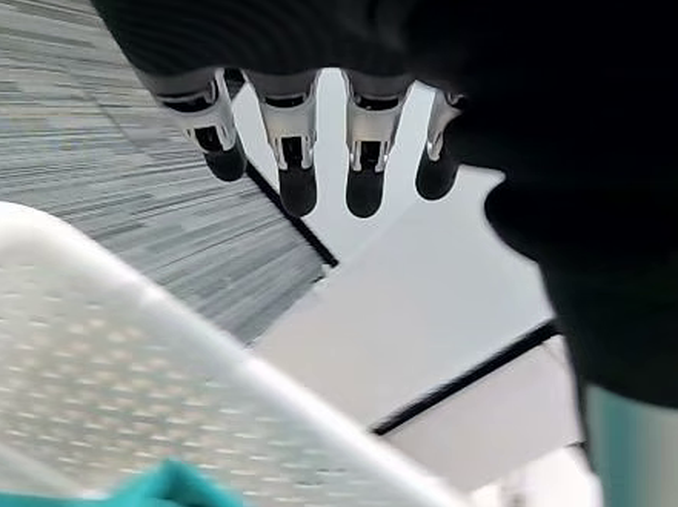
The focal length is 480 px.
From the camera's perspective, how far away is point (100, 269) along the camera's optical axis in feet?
0.713

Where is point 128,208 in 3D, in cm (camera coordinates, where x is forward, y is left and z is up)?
(101.7, 45.2, 9.5)

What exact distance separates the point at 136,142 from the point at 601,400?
1.255 m

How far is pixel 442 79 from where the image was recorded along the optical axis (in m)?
0.066

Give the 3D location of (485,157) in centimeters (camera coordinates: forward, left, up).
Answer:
(7.0, -2.1, 1.4)

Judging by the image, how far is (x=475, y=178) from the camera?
0.234m

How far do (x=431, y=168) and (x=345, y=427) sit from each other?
17.6 centimetres

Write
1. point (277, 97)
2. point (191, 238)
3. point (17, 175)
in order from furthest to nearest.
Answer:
1. point (191, 238)
2. point (17, 175)
3. point (277, 97)

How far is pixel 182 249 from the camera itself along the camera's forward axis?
3.448ft

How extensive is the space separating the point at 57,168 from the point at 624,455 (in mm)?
1081

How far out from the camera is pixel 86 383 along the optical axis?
9.27 inches

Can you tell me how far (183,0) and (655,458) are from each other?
102 millimetres

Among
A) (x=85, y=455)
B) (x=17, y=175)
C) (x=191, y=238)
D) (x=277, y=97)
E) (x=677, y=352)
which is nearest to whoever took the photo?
(x=677, y=352)

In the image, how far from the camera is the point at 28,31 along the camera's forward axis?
1.141 m

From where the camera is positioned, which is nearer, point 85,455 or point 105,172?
point 85,455

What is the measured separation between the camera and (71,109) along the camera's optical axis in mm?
1080

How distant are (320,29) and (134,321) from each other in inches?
7.64

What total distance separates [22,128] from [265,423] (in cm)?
96.8

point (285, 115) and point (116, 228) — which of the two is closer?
point (285, 115)

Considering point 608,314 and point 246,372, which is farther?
point 246,372

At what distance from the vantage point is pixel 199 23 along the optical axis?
0.077 meters

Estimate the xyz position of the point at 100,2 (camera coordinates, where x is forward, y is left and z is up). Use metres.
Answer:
(0.078, 0.038, 0.040)

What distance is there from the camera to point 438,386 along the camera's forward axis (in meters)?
0.282
